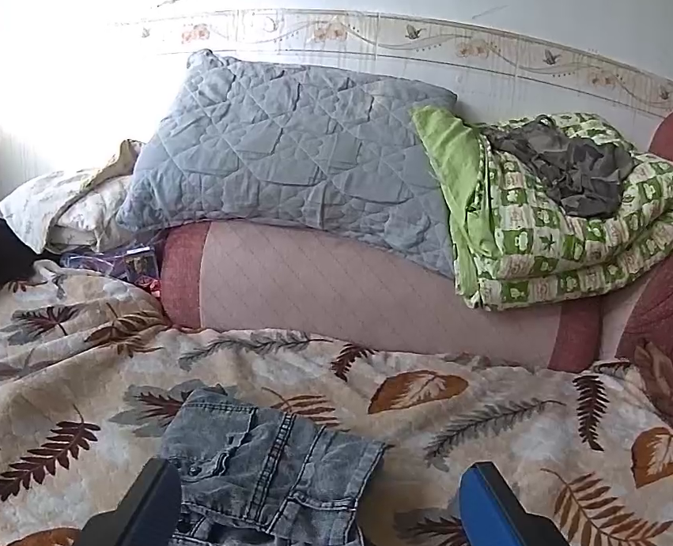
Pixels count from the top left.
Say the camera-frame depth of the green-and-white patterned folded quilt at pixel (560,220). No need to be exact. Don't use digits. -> Sixty-six centimetres
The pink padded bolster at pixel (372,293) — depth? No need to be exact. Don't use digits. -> Seventy-nine centimetres
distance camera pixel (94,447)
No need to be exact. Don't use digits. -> Forty-eight centimetres
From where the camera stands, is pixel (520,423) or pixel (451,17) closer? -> Pixel (520,423)
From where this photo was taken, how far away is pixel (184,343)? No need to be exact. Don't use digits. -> Seventy-four centimetres
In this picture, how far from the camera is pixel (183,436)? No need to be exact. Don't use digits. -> Forty-seven centimetres
